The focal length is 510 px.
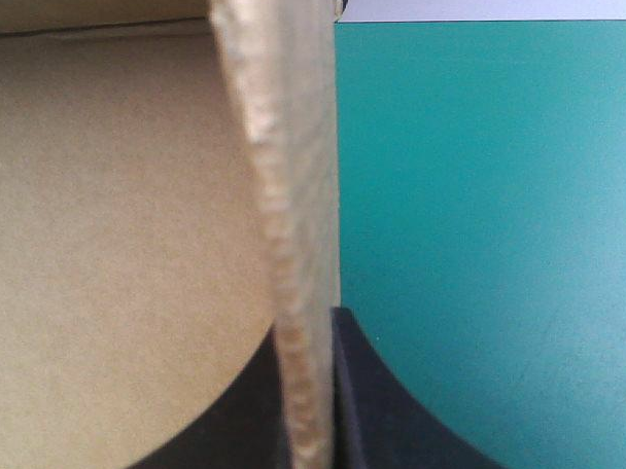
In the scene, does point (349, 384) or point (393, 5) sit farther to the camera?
point (393, 5)

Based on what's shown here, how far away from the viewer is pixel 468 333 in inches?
16.51

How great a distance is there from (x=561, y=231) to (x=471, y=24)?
23.7 centimetres

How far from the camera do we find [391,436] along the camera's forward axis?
71 mm

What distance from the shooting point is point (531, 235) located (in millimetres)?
420

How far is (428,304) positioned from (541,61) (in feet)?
0.803

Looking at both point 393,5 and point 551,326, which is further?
point 393,5

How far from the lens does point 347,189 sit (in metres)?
0.519

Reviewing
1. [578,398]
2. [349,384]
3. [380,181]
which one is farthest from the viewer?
[380,181]

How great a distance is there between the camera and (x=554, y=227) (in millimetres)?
413

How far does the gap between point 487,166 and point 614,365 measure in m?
0.187

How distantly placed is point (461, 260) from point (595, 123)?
0.157 m

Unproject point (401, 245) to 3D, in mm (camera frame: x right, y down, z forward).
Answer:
(82, 10, 474)

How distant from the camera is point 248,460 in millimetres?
64

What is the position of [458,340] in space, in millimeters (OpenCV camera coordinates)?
(118, 86, 421)

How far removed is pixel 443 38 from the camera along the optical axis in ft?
1.699

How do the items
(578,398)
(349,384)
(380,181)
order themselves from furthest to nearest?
(380,181) > (578,398) > (349,384)

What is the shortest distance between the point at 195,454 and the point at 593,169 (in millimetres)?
430

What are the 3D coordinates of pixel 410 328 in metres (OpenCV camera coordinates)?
(0.084, 0.081, 0.445)

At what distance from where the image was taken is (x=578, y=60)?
44.7 cm

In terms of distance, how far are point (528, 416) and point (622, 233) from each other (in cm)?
15.2

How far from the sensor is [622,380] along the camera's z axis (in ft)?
1.170
